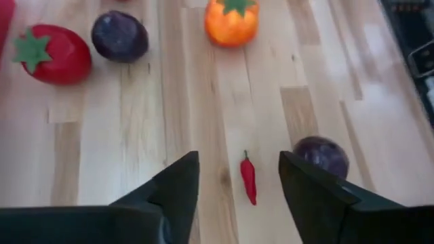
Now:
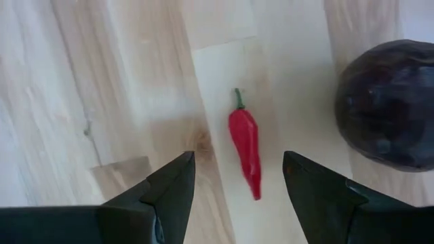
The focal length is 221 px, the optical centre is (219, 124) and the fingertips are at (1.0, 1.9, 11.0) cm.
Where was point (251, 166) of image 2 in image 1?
[251, 187]
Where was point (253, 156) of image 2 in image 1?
[252, 182]
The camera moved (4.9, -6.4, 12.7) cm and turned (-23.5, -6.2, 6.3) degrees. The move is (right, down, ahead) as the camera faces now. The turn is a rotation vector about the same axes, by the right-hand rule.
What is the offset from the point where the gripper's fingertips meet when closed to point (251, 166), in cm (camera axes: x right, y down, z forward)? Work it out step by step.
In image 1: (251, 187)
Lens distortion: small
With the camera's turn undone = (251, 187) rotated by (23.5, 6.2, -6.3) degrees = (277, 90)
Parallax in y = 90 - 166 = -76 px
Pixels from centre = 90 - 124 = -34 px
Depth = (focal length · move down - pixels from centre · move ahead) / parallax = (221 · (-6.4) - (-34) · 12.7) / (-76) = (-1414.4 - (-431.8)) / (-76) = -982.6 / (-76) = 12.9 cm
Right of the camera = (x - centre x) · depth / focal length = (251 - 219) · 12.9 / 221 = 1.9 cm
Down from the camera = (y - centre y) · depth / focal length = (166 - 124) · 12.9 / 221 = 2.5 cm
From the fingertips = (right, down, depth) - fingertips = (1.9, 2.5, 12.9) - (1.0, 1.9, 11.0) = (0.9, 0.6, 1.9) cm
Between the fingers? no
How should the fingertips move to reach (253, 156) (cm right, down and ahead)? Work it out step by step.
In image 1: (252, 182)
Lens distortion: small
With the camera's turn undone = (252, 182) rotated by (23.5, 6.2, -6.3) degrees = (278, 85)
Parallax in y = 85 - 156 = -71 px
Pixels from centre = 85 - 124 = -39 px
Depth = (focal length · move down - pixels from centre · move ahead) / parallax = (221 · (-6.4) - (-39) · 12.7) / (-71) = (-1414.4 - (-495.3)) / (-71) = -919.1 / (-71) = 12.9 cm
Right of the camera = (x - centre x) · depth / focal length = (253 - 219) · 12.9 / 221 = 2.0 cm
Down from the camera = (y - centre y) · depth / focal length = (156 - 124) · 12.9 / 221 = 1.9 cm
From the fingertips = (right, down, depth) - fingertips = (2.0, 1.9, 12.9) - (1.0, 1.9, 11.0) = (1.0, 0.0, 1.9) cm
Between the fingers? no
